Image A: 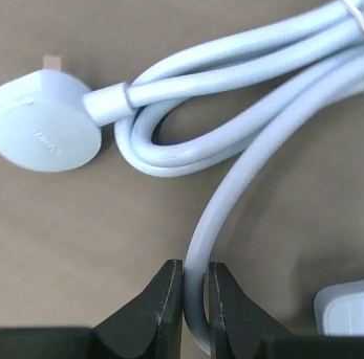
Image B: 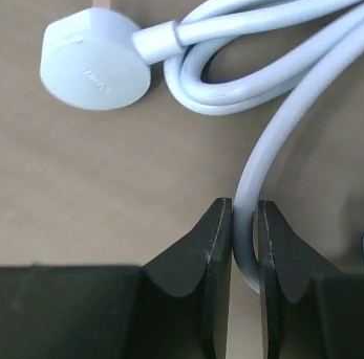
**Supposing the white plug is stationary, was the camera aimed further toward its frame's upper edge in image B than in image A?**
no

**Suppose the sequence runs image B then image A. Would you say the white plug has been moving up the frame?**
no

